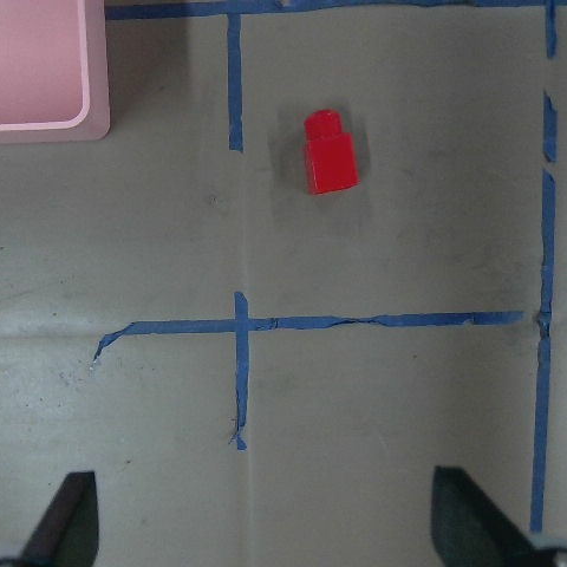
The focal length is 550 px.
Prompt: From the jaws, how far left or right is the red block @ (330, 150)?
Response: right 6.4 centimetres

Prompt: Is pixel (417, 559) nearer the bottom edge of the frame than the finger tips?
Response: yes

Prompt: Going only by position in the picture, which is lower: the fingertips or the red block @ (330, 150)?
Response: the fingertips

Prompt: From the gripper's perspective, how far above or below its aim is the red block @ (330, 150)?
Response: up 13.1 centimetres

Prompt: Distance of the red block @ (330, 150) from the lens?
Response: 38.7 centimetres

